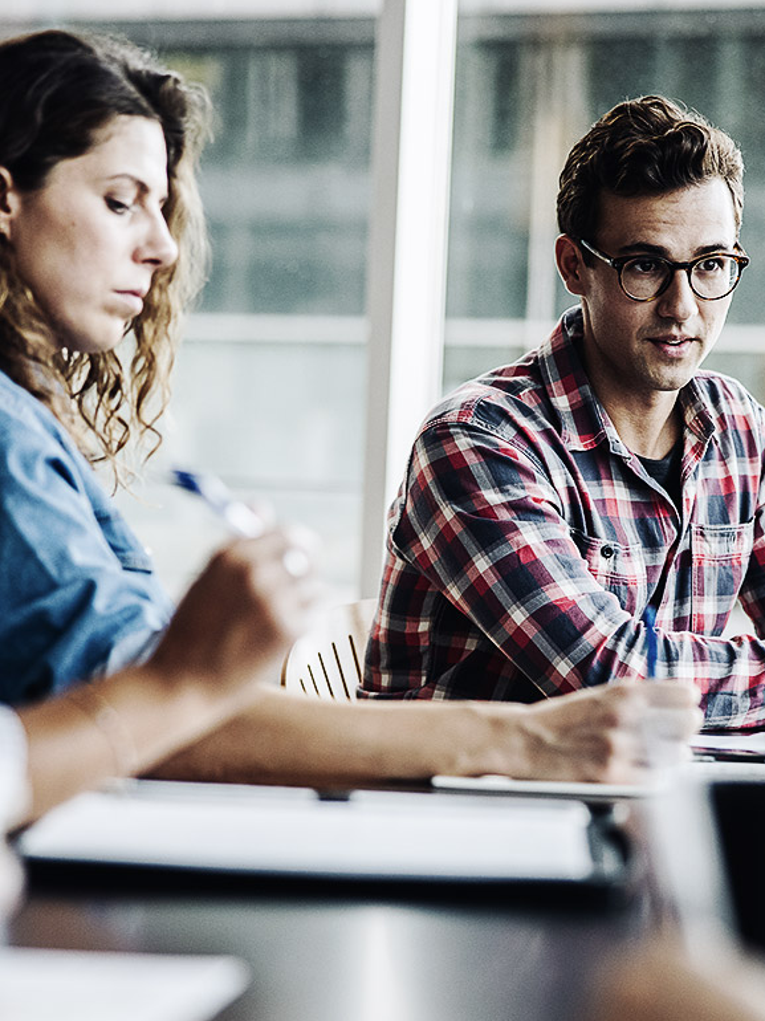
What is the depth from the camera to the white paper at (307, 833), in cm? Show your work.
Edges: (29, 826), (593, 847)
Real size parallel to the image plane ≈ 38.6 cm
Apparent size = √((593 − 29)² + (847 − 826)²) = 564 px
Focal length ≈ 1640 px
Distance = focal length × real size / apparent size = 1640 × 38.6 / 564 = 112.2 cm
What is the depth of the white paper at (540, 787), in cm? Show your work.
Edges: (430, 781), (647, 794)
Real size parallel to the image plane ≈ 18.1 cm
Apparent size = √((647 − 430)² + (794 − 781)²) = 217 px
Distance = focal length × real size / apparent size = 1640 × 18.1 / 217 = 136.8 cm
